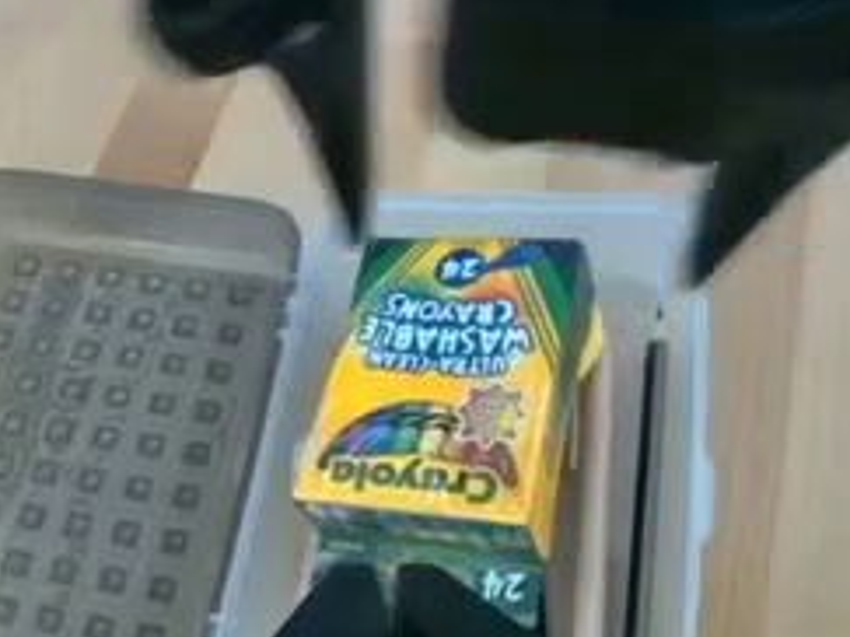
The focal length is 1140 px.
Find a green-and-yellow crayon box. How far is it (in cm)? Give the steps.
Position in the image: (470, 341)
Endpoints: (333, 362), (568, 417)
Apparent span = sqrt((568 - 333)**2 + (417 - 362)**2) = 241 px
Actual span ~ 6.6 cm
Distance from the camera = focal length * actual span / apparent span = 1140 * 6.6 / 241 = 31.2 cm
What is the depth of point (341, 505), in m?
0.299
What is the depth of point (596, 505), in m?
0.348
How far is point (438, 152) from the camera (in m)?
0.448
